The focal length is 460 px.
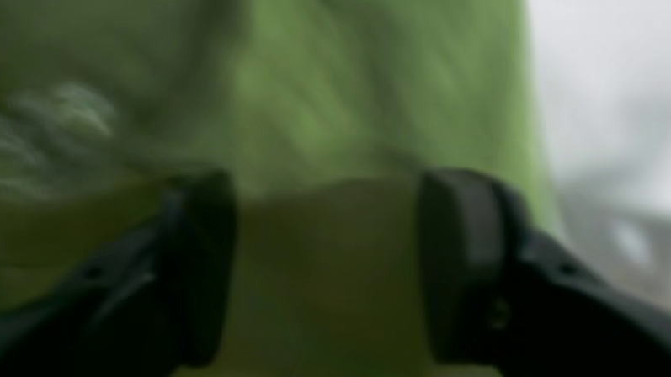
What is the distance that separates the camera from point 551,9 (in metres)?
0.177

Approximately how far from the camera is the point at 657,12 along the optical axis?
0.175 meters

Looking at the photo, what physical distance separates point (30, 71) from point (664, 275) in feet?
0.762

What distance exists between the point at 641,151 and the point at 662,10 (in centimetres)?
5.3

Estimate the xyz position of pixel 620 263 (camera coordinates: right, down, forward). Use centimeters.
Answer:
(10.5, 2.8, 16.6)

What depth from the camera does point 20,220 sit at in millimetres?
141

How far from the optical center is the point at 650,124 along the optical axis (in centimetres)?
17.3

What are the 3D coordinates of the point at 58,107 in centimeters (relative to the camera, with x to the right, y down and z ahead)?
(-8.9, -2.6, 14.9)

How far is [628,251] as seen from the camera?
6.55 inches

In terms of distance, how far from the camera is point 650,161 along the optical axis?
17.1 cm

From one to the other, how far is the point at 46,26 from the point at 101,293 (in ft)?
0.398

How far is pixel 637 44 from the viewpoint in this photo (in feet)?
0.575

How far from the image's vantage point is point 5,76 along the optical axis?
153 millimetres

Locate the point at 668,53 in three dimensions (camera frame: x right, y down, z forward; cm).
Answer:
(12.5, -5.1, 17.4)

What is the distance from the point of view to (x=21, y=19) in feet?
0.515
